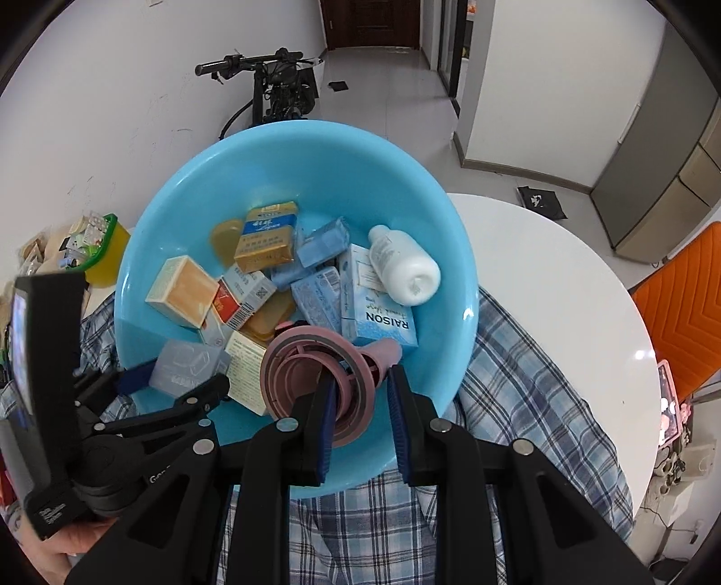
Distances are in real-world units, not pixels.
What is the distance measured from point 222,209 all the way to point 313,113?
2001mm

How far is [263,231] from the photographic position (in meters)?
0.248

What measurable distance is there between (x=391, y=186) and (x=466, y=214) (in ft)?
0.667

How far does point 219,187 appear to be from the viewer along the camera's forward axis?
233 mm

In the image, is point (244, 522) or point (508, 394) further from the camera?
point (508, 394)

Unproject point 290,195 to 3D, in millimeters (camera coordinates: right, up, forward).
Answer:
(-71, 111, 267)

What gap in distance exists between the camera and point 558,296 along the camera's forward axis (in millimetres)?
305

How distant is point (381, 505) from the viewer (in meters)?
0.227

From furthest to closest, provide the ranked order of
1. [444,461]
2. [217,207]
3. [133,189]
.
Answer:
[133,189] → [217,207] → [444,461]

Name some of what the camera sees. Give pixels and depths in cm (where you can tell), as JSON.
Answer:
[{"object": "dark brown door", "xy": [370, 22]}, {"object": "blue plaid cloth", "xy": [517, 373], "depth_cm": 23.9}]

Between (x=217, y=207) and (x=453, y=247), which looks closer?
(x=453, y=247)

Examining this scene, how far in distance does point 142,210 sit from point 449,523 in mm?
1076

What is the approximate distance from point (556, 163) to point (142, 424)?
6.269 ft

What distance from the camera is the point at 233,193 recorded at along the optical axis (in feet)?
0.810

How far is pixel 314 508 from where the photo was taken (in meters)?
0.228

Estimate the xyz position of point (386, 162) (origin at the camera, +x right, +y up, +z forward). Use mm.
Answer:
(21, 110, 198)

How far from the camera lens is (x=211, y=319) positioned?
23.5 centimetres

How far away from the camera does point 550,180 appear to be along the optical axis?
1303 millimetres
